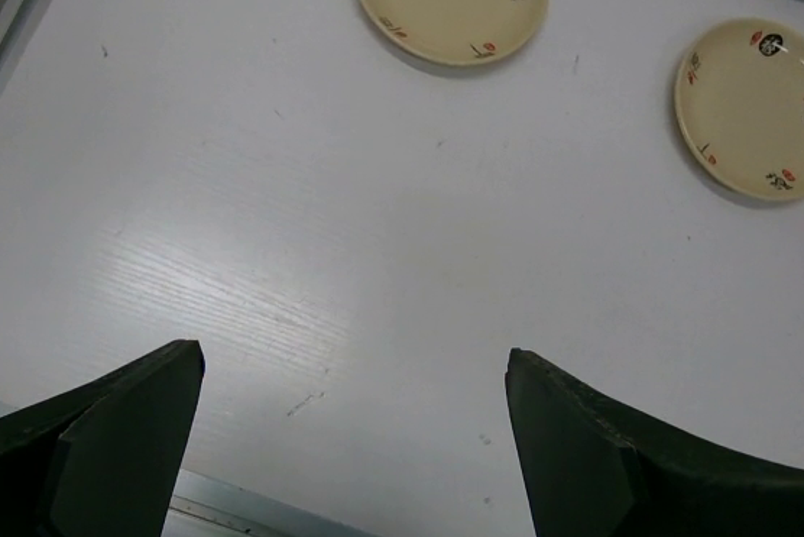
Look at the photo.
For the next grasp on the plate at pixel (462,3), shift left or shift right? Answer: right
Tell me how much farther the gripper must advance to line up with the plate at pixel (462,3). Answer in centimetres. Answer: approximately 36 centimetres
